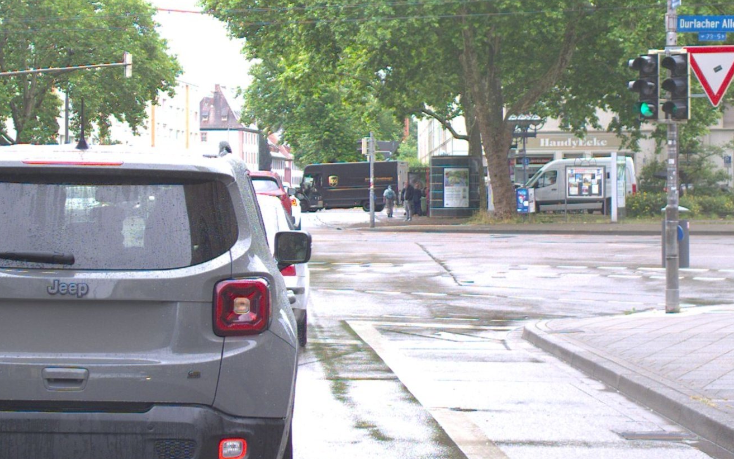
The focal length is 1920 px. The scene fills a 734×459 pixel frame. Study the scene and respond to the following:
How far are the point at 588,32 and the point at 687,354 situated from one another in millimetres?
54763

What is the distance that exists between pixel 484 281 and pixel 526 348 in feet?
36.9

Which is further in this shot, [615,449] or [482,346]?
[482,346]

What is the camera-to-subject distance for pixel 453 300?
2583 cm

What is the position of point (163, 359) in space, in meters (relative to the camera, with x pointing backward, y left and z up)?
(-7.04, 0.75, -0.48)

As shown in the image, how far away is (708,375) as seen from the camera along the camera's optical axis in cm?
1444

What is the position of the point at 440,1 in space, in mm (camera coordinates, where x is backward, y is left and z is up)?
(-63530, -2451, 7502)

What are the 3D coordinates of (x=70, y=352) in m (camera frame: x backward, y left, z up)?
(-6.98, 1.08, -0.45)

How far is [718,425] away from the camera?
12.1 meters

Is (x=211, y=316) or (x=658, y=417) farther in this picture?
(x=658, y=417)

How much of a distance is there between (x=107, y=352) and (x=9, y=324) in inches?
14.8

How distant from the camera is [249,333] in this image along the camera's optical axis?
7169 millimetres

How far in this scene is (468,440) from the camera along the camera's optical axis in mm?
11696

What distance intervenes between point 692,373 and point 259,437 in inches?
322

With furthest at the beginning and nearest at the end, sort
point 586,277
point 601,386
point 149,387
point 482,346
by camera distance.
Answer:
1. point 586,277
2. point 482,346
3. point 601,386
4. point 149,387

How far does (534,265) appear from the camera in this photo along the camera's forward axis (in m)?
33.3

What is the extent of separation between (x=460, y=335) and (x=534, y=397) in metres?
5.96

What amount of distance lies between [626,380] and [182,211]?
8447 mm

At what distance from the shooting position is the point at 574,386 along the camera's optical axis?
1511 centimetres

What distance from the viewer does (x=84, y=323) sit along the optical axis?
23.0 feet

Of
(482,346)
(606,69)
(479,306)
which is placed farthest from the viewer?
(606,69)

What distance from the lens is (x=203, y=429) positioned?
23.3ft
